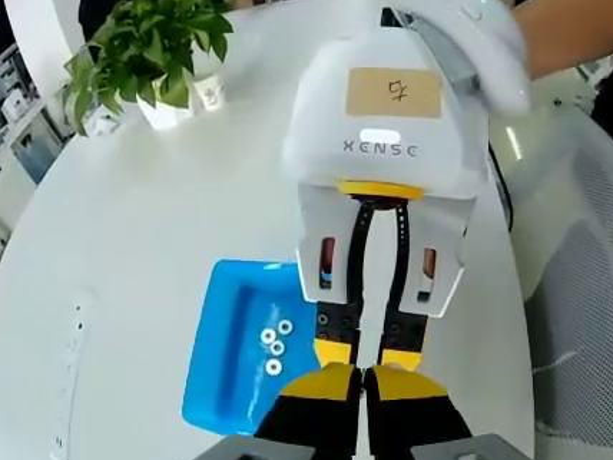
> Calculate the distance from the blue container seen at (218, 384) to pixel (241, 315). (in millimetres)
81 mm.
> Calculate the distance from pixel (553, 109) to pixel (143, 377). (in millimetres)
2456 mm.
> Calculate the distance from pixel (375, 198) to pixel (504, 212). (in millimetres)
344 mm.
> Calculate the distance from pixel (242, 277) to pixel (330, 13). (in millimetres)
1095 mm.
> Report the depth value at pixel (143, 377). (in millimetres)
296 mm.
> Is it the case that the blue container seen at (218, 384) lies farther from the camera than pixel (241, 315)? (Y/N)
N.
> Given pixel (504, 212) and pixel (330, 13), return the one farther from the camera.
Pixel (330, 13).
